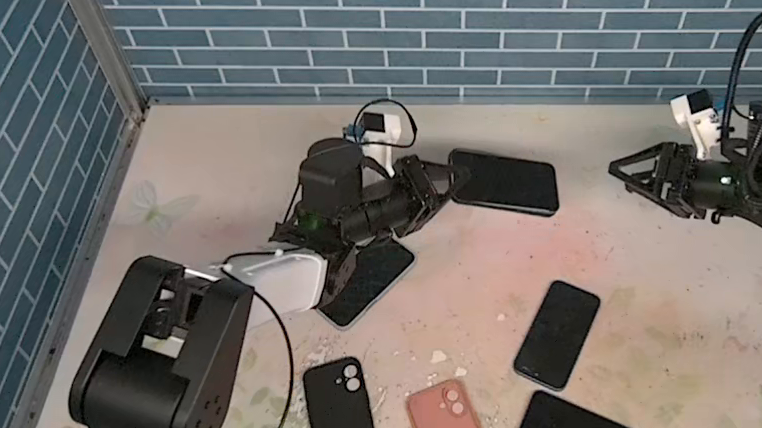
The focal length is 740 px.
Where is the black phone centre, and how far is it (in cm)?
(547, 354), 94.2 cm
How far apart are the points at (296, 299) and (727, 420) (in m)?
0.555
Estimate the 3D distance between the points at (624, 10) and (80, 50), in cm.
83.6
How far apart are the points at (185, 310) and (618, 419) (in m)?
0.560
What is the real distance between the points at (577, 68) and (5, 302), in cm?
88.7
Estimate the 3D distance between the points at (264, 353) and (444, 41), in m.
0.553
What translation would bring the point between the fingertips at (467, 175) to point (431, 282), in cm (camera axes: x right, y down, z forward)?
-4.9, 15.1, 11.6
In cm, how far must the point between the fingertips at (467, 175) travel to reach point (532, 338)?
23.3
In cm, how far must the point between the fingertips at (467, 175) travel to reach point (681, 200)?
25.5
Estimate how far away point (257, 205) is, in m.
1.102
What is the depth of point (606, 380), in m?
0.930
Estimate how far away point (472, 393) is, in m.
0.915
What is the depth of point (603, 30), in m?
1.161
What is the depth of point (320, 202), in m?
0.753
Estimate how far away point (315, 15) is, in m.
1.138
